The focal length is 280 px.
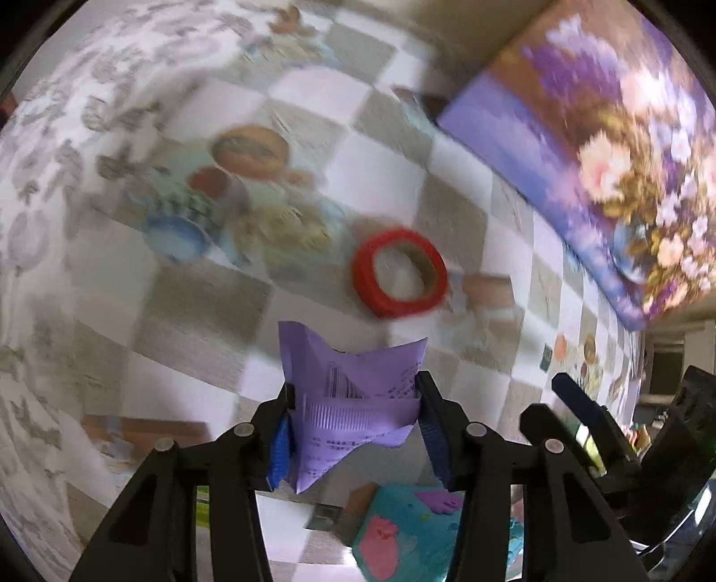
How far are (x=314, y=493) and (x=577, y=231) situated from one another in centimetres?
36.3

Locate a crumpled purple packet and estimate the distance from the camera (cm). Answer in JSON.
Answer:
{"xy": [354, 403], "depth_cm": 8.1}

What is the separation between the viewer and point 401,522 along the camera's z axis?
11.8cm

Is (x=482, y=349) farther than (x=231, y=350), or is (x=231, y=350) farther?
(x=482, y=349)

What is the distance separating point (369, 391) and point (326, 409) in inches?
0.67

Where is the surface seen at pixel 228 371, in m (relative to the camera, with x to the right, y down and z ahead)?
(-0.068, 0.034, 0.131)

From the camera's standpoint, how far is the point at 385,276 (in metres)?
0.167

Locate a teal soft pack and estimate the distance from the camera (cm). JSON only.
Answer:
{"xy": [416, 533], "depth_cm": 10.4}

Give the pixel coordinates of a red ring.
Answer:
[398,278]

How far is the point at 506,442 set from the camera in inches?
2.71

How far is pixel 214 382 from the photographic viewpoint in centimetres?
12.8

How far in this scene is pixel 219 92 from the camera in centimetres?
13.2

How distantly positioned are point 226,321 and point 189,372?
0.115ft

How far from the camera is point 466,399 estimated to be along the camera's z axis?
0.186 m

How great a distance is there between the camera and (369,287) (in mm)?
148

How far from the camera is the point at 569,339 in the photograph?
0.809 ft

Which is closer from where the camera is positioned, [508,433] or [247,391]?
[247,391]

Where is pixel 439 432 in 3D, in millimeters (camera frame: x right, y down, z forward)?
(27, 40, 79)

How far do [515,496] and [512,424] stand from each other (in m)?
0.101

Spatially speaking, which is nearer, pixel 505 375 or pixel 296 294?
pixel 296 294
